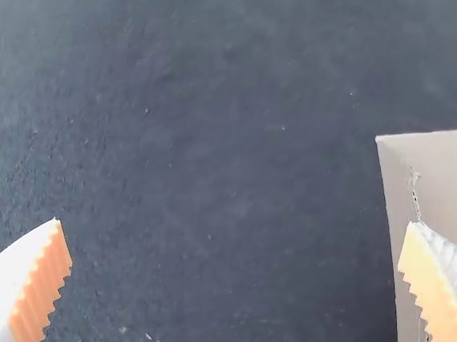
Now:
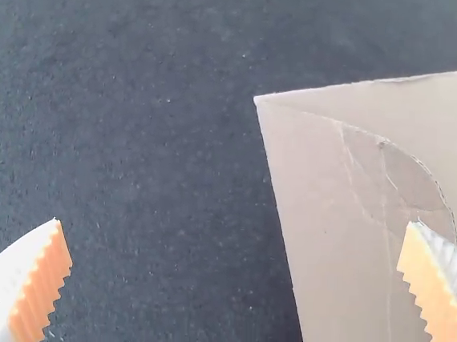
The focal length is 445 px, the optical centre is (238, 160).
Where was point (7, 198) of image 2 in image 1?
[117, 203]
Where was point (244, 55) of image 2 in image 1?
[351, 93]
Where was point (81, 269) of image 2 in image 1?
[187, 277]
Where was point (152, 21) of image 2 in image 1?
[266, 52]
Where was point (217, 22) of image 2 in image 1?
[326, 60]
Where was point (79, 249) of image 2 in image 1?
[188, 258]
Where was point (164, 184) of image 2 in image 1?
[274, 205]
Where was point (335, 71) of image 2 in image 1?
[427, 115]
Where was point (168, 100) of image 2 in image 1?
[281, 128]
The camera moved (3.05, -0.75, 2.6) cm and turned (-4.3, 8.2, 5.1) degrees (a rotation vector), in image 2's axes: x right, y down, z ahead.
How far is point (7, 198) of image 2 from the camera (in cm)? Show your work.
In image 1: (117, 203)
Lens distortion: too large to triangulate
Depth ≈ 25.4 cm
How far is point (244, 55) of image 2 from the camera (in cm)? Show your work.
In image 1: (351, 93)
Lens distortion: too large to triangulate
Depth ≈ 33.3 cm
